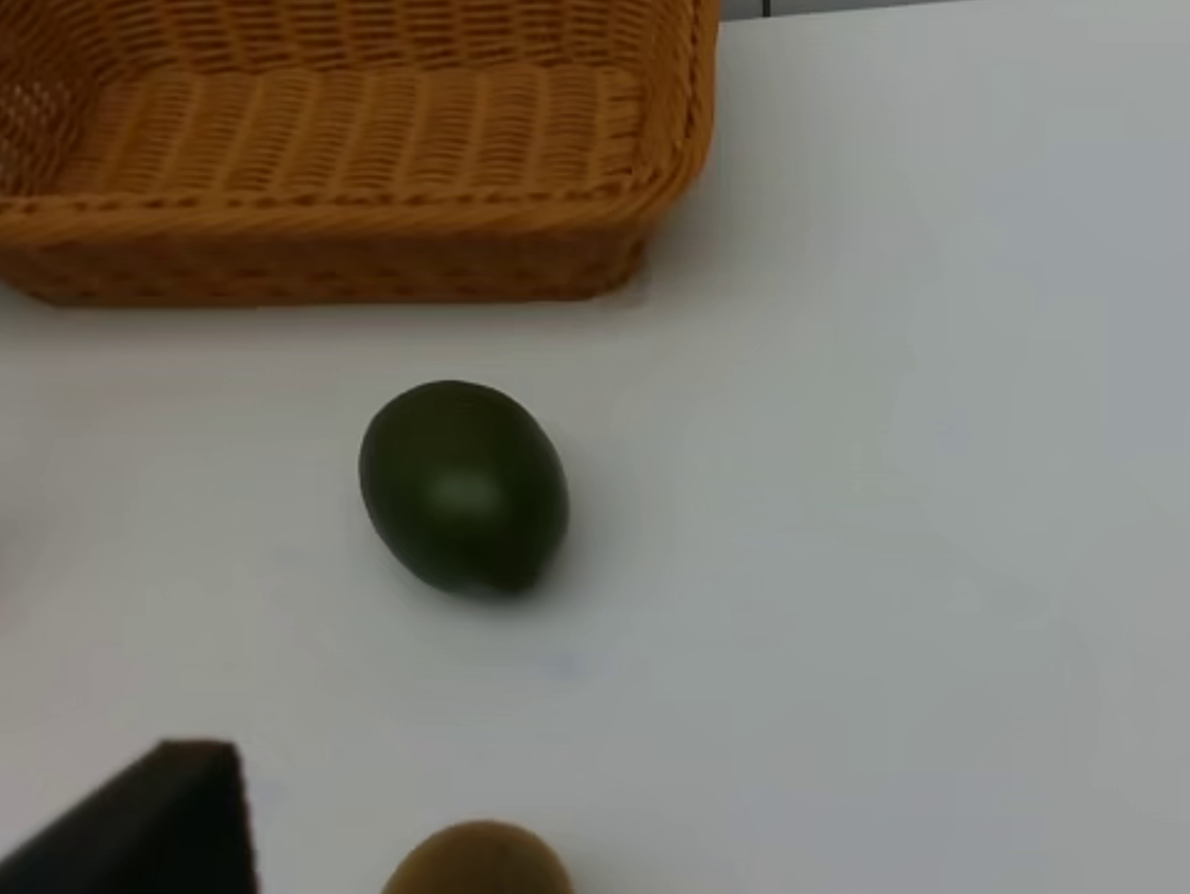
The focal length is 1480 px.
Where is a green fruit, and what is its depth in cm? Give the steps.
Pixel: (460, 470)
Edges: (464, 384), (464, 591)
Size in the image = 591 - 384 = 207 px
Physical size ≈ 6.3 cm
Depth = focal length * physical size / size in the image = 1480 * 6.3 / 207 = 45.0 cm
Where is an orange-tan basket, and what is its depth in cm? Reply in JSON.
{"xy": [371, 107], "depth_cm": 65.4}
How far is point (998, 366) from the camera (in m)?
0.525
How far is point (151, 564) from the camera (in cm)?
48.3
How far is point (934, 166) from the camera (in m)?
0.606
